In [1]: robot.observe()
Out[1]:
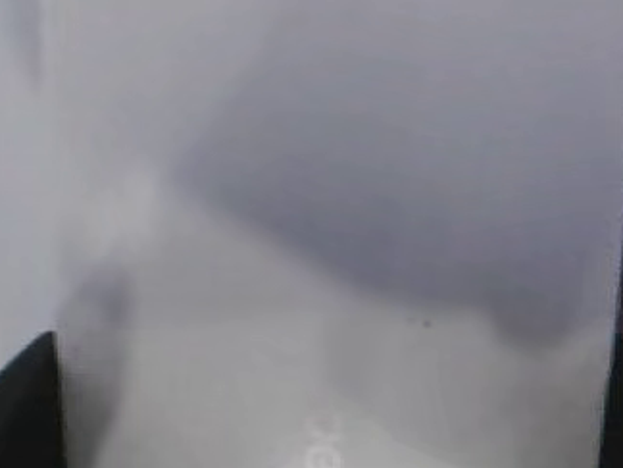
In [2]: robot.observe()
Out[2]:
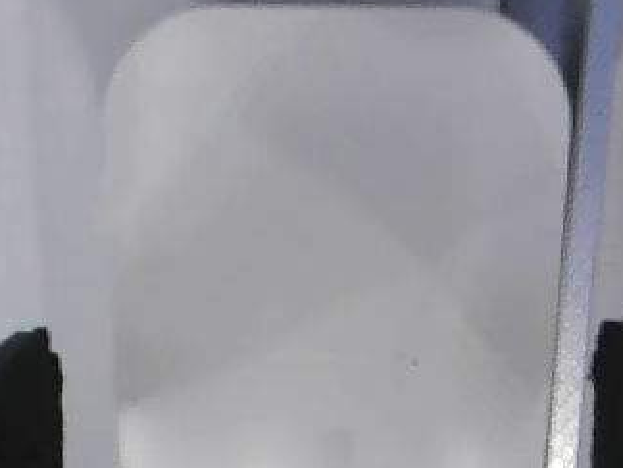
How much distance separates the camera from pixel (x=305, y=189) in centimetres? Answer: It's 12.4 centimeters away.
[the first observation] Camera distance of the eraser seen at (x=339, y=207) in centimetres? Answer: The camera is 9.7 centimeters from the eraser seen at (x=339, y=207).
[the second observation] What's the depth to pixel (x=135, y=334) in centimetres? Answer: Approximately 13.1 centimeters.
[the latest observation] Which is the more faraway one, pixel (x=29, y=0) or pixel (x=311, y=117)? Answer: Pixel (x=29, y=0), I'd say.
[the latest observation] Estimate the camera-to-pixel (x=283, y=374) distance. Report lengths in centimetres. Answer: That's 13.4 centimeters.
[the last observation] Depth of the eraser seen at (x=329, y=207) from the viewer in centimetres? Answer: Close to 12.5 centimeters.
